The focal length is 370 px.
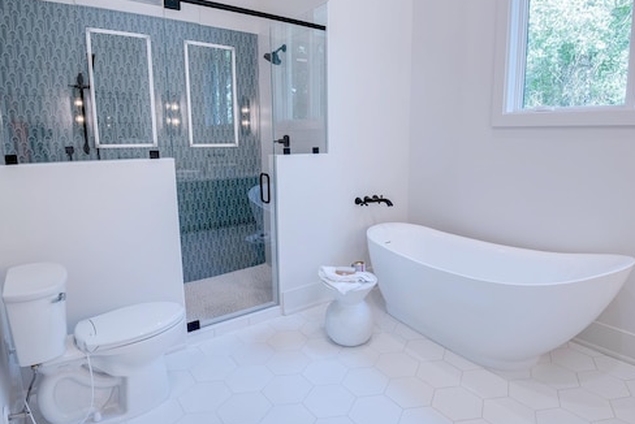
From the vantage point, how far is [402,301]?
8.03 feet

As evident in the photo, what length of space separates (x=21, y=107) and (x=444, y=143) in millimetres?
2785

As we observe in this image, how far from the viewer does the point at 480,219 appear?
9.05 ft

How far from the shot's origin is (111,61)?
2.28 meters

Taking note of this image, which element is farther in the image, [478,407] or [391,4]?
[391,4]

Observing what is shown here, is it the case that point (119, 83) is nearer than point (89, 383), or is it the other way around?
point (89, 383)

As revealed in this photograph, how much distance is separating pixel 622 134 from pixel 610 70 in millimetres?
419

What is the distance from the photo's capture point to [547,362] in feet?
6.92

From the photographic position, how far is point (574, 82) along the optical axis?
221 centimetres

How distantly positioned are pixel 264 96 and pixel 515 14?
1.91 m

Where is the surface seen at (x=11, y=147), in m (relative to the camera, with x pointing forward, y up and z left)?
(2.01, 0.33, 1.54)

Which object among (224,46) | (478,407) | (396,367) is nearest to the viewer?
(478,407)

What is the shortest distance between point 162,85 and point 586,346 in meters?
3.15

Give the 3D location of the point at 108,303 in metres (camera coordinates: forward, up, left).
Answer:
(2.21, -0.51, 1.16)

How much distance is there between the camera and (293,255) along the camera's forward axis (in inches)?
112

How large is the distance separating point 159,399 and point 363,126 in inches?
90.1

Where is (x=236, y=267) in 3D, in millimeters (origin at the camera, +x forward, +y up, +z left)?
(2998, -428, 625)

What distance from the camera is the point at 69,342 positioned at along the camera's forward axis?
6.17ft

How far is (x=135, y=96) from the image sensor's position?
92.9 inches

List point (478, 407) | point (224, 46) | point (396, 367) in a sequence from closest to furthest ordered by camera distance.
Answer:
point (478, 407) < point (396, 367) < point (224, 46)

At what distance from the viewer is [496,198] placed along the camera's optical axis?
2.63m

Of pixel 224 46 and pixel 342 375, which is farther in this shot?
pixel 224 46

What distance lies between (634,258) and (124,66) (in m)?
3.17
